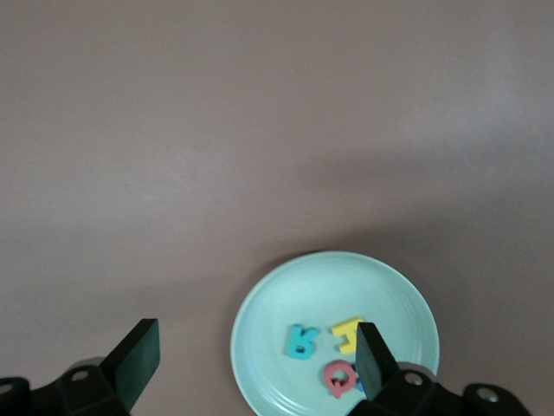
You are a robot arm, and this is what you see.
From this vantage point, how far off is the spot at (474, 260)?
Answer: 338mm
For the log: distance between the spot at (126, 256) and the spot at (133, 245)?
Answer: 14mm
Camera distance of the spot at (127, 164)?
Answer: 337mm
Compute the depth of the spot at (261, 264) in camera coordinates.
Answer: 344mm
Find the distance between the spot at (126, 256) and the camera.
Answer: 346mm
